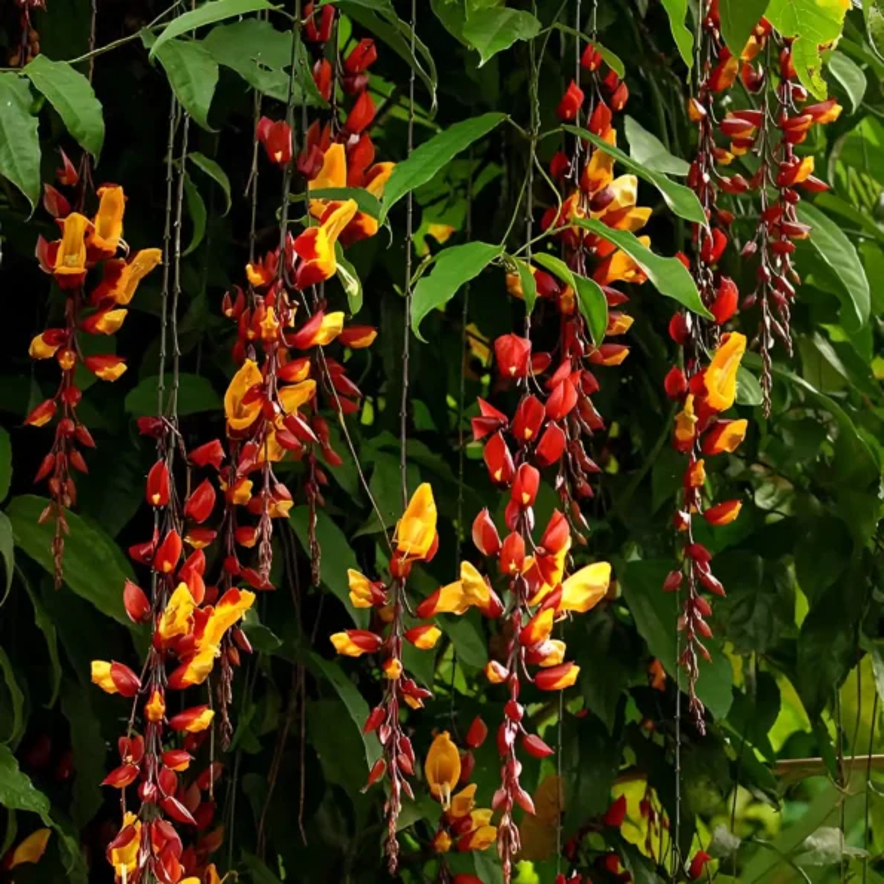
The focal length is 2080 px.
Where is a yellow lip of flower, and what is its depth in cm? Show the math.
Location: (724, 372)
Edges: (715, 409), (736, 332)
Size in the image = √((736 - 715)² + (409 - 332)²) = 80 px
Physical size ≈ 5.0 cm
Depth = focal length · physical size / size in the image = 2080 · 5.0 / 80 = 130.0 cm
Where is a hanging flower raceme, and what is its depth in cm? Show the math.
Location: (562, 299)
Edges: (575, 531), (598, 58)
Size in the image = √((598 - 575)² + (531 - 58)²) = 474 px
Physical size ≈ 30.9 cm
Depth = focal length · physical size / size in the image = 2080 · 30.9 / 474 = 135.6 cm
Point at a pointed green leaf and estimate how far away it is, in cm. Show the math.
Location: (654, 266)
Edges: (575, 219), (713, 317)
Size in the image = √((713 - 575)² + (317 - 219)²) = 169 px
Physical size ≈ 9.7 cm
Depth = focal length · physical size / size in the image = 2080 · 9.7 / 169 = 119.4 cm
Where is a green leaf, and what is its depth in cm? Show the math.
Location: (663, 632)
Edges: (626, 565), (727, 713)
Size in the image = √((727 - 626)² + (713 - 565)²) = 179 px
Physical size ≈ 13.4 cm
Depth = focal length · physical size / size in the image = 2080 · 13.4 / 179 = 155.7 cm
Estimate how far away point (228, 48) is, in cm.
131.6
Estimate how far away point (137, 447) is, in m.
1.476
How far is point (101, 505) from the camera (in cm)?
146.4
